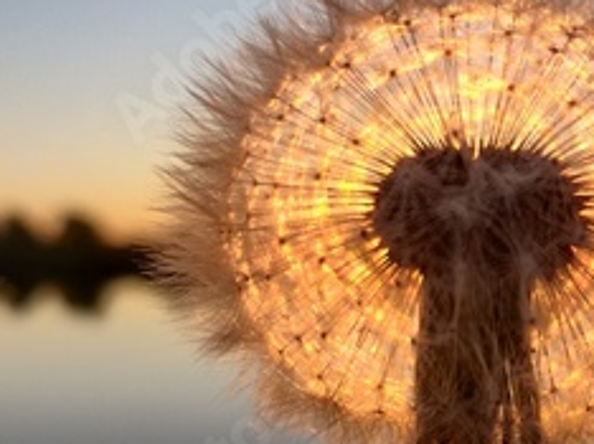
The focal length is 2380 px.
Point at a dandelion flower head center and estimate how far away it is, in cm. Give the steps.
Location: (478, 211)
Edges: (376, 206), (582, 219)
Span in the image = sqrt((582 - 376)^2 + (219 - 206)^2) = 206 px
True span: about 1.5 cm
Depth = focal length * true span / span in the image = 2380 * 1.5 / 206 = 17.3 cm
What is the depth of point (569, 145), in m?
0.170
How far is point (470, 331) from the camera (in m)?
0.167
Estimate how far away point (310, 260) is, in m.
0.172
